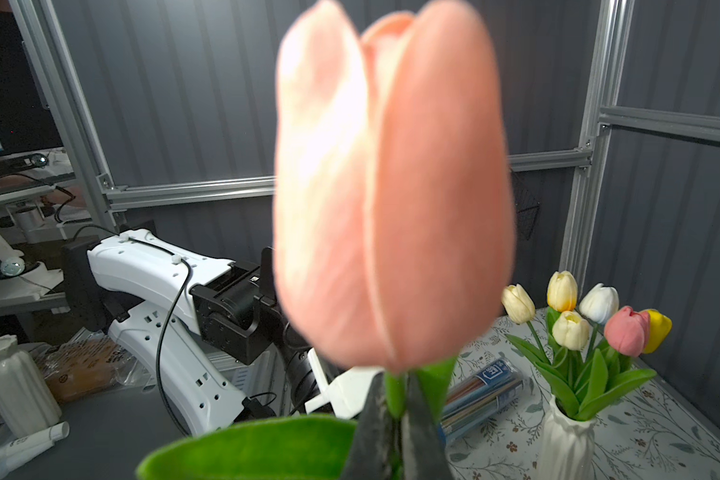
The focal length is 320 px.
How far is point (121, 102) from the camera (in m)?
0.56
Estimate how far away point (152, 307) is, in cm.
41.7
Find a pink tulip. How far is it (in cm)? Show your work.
Pixel: (628, 325)
Endpoints: (619, 352), (634, 311)
Span in pixels = sqrt((634 - 619)**2 + (352 - 311)**2) = 44 px
True span ~ 4.1 cm
Distance from the camera = focal length * true span / span in pixels = 320 * 4.1 / 44 = 29.8 cm
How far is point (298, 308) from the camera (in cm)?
6.6
